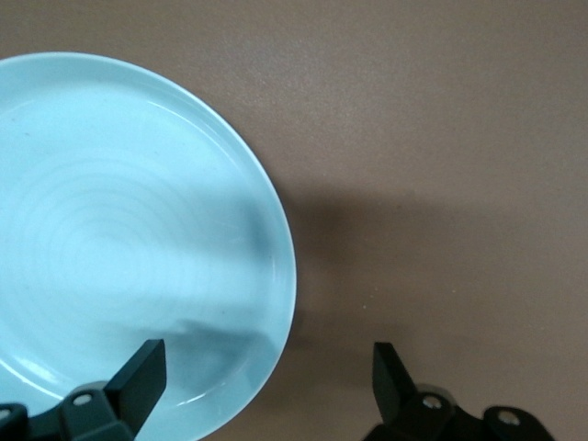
Q: L/R offset to the plate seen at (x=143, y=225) from the tips?
(A) 6.1 centimeters left
(B) 6.1 centimeters right
A: (A)
Q: Self-check: in my camera frame, up or down to aim at the plate?
(A) up
(B) down
A: (A)
Q: How far must the end effector move forward until its tips are level with the plate?
A: 1.0 centimeters
